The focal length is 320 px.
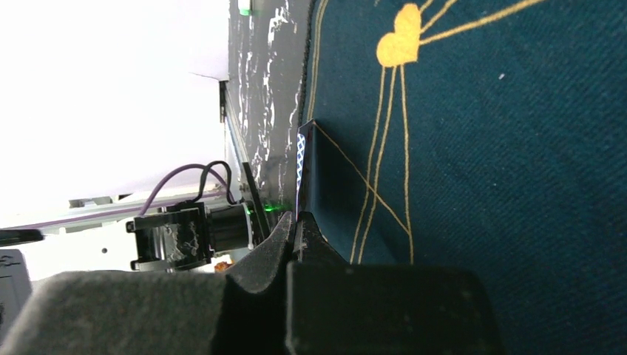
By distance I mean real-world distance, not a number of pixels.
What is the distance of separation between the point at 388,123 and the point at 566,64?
0.067m

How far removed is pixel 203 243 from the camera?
396 mm

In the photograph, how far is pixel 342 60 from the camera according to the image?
0.160 m

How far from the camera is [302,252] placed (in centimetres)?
9.3

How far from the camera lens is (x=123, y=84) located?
0.562 metres

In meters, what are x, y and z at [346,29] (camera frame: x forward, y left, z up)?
(0.154, -0.016, 0.073)

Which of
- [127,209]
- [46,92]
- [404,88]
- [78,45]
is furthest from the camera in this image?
[127,209]

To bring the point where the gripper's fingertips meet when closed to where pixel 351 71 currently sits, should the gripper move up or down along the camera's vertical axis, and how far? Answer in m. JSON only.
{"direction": "up", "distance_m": 0.070}

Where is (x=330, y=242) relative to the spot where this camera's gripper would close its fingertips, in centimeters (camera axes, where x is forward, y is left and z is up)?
(5.4, -1.8, -2.2)

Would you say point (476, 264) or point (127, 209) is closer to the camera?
point (476, 264)

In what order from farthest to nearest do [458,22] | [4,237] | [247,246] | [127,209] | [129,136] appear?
[127,209] > [129,136] > [247,246] > [4,237] > [458,22]

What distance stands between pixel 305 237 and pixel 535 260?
0.065m

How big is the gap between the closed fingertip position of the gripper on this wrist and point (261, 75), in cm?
24.0

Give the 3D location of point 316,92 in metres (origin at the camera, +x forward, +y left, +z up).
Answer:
(0.197, -0.002, 0.054)

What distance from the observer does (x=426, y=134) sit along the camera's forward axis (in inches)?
4.35

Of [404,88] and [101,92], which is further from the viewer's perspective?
[101,92]

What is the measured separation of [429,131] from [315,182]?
116 mm

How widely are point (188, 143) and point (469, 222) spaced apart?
687mm

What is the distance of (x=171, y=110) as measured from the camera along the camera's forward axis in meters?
0.628

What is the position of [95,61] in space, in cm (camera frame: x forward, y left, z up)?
(52.1, 35.9, 19.6)

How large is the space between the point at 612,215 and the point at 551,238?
14 millimetres

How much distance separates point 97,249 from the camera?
37.9 centimetres

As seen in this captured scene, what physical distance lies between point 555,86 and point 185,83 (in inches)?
24.62

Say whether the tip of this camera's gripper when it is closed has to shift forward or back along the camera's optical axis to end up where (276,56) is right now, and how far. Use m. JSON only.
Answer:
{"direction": "forward", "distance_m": 0.137}

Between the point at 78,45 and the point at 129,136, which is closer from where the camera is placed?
the point at 78,45

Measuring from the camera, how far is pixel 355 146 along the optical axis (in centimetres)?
15.9

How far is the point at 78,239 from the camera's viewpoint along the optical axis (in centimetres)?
38.0
